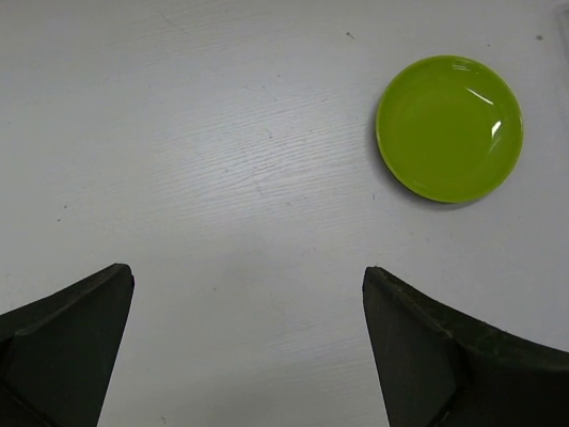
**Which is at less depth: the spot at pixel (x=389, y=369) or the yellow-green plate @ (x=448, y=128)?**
The spot at pixel (x=389, y=369) is closest.

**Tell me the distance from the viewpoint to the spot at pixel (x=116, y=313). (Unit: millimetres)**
133 millimetres, roughly.

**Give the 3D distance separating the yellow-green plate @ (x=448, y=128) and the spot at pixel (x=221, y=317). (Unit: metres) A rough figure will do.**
Best guess: 0.31 metres.

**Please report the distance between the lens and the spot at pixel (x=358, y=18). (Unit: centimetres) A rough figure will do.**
The camera is 46 centimetres from the spot at pixel (x=358, y=18).

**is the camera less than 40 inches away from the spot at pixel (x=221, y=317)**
Yes

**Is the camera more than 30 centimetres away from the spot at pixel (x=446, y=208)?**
Yes

